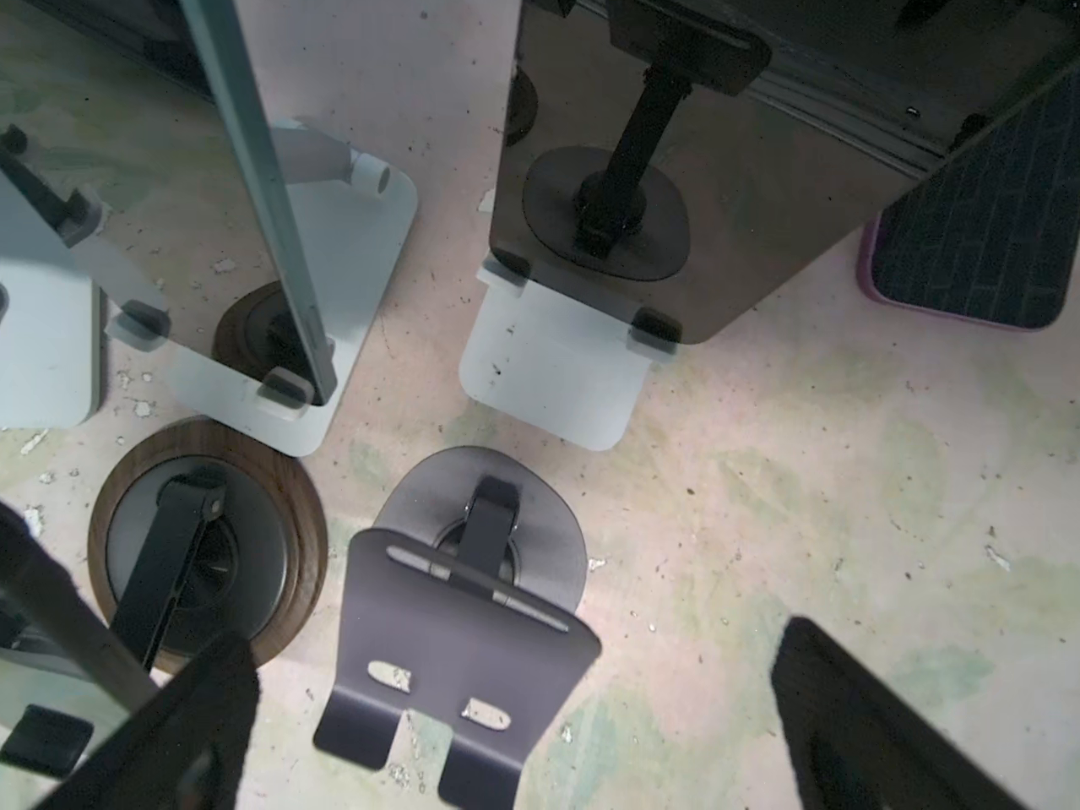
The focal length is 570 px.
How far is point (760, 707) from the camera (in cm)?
21.9
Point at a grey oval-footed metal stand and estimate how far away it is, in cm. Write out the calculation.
Location: (485, 653)
Edge pixels: (346, 575), (583, 674)
Apparent size = √((583 - 346)² + (674 - 575)²) = 257 px
True size ≈ 5.6 cm
Distance from the camera = focal length · true size / apparent size = 570 · 5.6 / 257 = 12.4 cm
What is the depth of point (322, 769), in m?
0.226
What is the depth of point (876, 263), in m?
0.211
